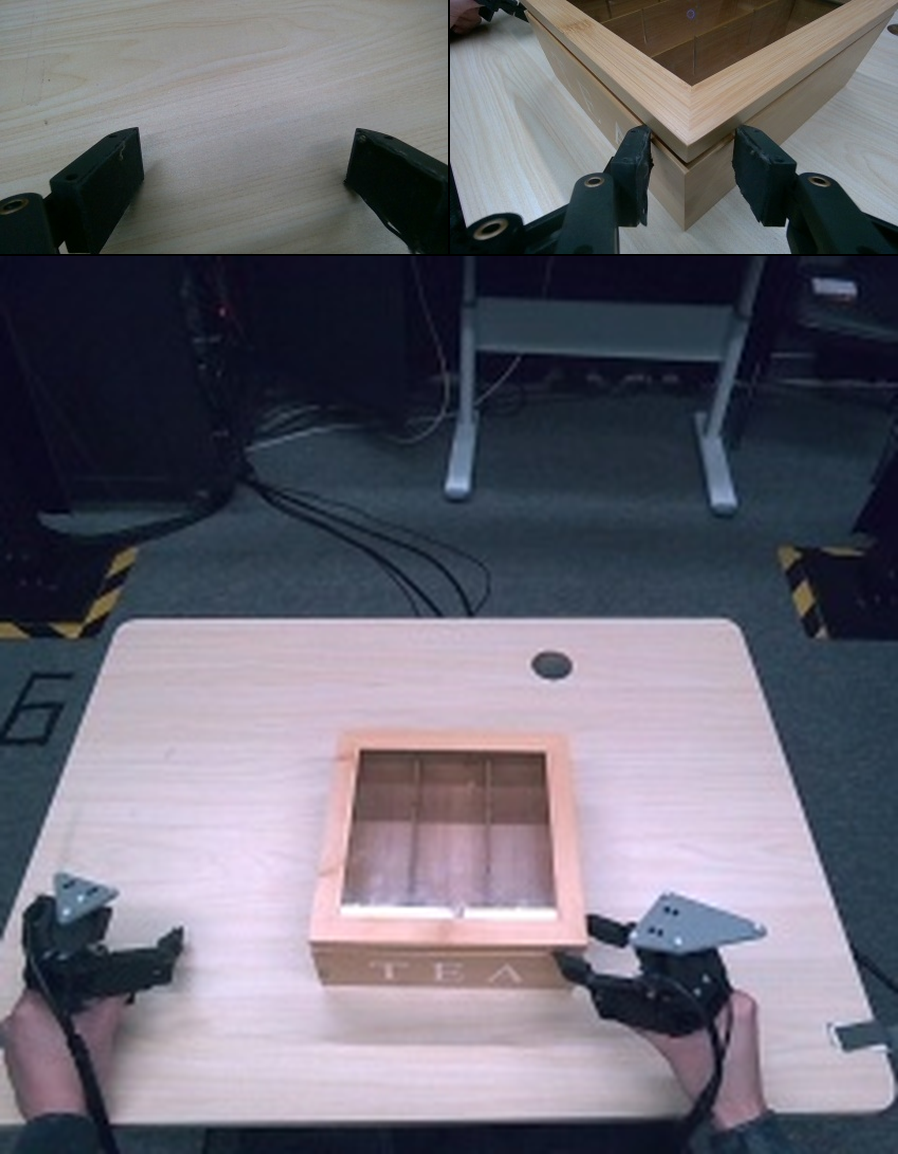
The dividers at pixel (693, 50) and the point at (497, 67) sit about 0.26 metres from each other.
Along the optical axis, the point at (497, 67) is offset behind the point at (573, 76) by 0.10 metres.
The z-distance from the camera to the dividers at pixel (693, 50) is 0.17 metres.
